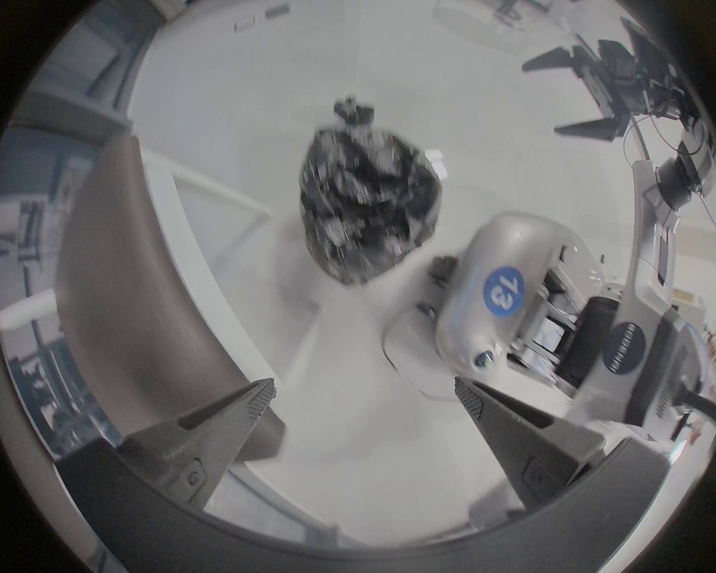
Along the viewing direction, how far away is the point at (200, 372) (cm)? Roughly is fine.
11 centimetres
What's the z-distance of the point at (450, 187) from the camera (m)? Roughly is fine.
0.52 metres
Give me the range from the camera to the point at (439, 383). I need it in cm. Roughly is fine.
65 centimetres
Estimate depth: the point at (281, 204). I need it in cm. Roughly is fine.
50 centimetres
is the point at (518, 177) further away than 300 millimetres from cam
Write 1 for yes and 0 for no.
1
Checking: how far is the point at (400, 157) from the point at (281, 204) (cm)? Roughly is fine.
36 centimetres
